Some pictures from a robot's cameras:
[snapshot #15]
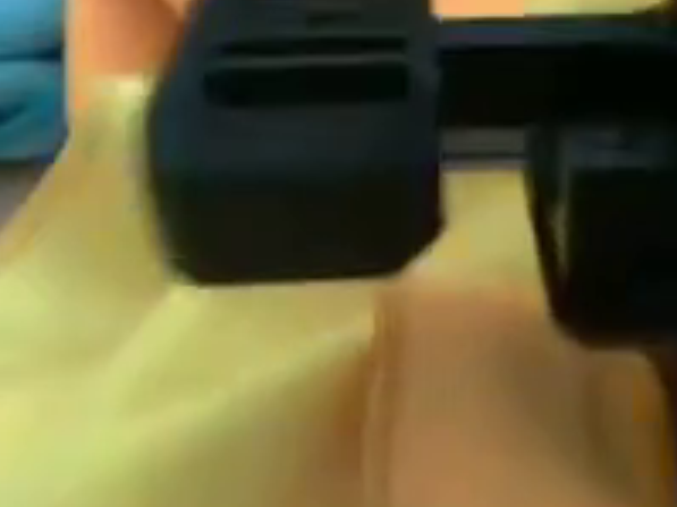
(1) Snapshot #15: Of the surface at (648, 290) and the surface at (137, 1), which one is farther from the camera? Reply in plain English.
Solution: Farther: the surface at (137, 1)
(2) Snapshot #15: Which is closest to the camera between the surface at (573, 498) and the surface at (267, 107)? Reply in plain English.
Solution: It looks like the surface at (267, 107) is nearer.
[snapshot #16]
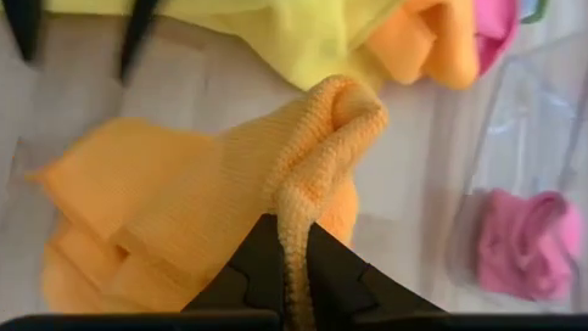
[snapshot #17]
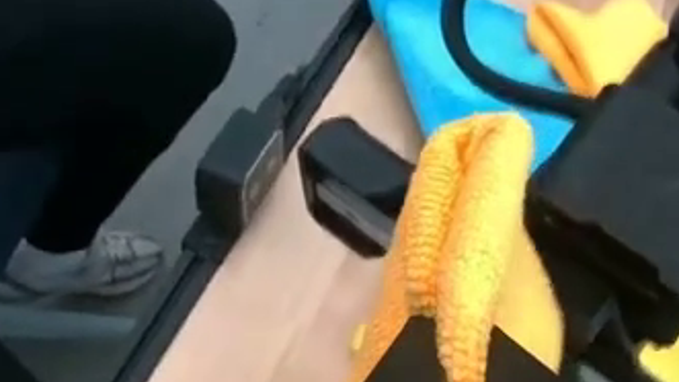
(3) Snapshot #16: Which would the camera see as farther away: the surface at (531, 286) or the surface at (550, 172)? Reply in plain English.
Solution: That's the surface at (550, 172).
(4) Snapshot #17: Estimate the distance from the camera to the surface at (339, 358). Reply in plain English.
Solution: Estimated at 34.3 centimeters.
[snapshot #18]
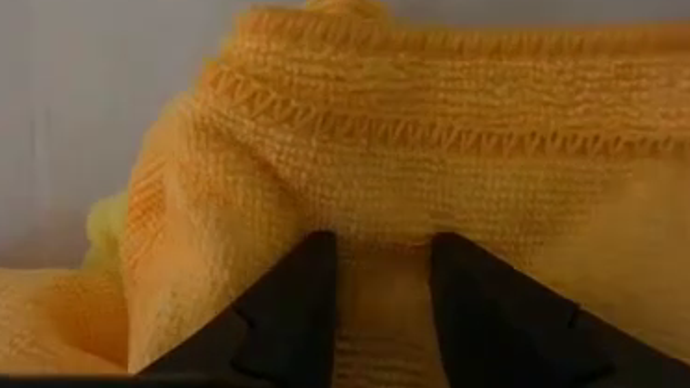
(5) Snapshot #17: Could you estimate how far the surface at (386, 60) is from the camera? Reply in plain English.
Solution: I'd say 45.5 centimeters.
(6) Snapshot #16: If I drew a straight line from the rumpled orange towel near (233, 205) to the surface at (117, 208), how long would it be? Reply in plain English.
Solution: Estimated: 9.3 centimeters.
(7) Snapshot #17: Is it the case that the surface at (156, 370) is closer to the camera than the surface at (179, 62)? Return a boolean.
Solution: true
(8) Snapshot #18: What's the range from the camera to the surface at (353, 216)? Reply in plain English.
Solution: I'd estimate 10.5 centimeters.
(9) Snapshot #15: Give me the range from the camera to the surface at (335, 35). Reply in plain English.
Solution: It's 13.0 centimeters away.
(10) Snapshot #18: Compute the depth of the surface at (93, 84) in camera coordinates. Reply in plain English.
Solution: Its depth is about 15.2 centimeters.
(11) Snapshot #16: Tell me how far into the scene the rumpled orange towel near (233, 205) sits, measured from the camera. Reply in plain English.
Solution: Depth: 12.1 centimeters.
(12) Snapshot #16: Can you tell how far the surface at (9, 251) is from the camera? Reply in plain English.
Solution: I'd estimate 19.8 centimeters.
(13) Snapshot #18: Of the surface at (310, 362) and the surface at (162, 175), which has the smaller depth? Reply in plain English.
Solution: The surface at (310, 362) sits closer.
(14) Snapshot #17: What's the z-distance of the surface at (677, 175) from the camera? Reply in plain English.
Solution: Estimated at 14.6 centimeters.
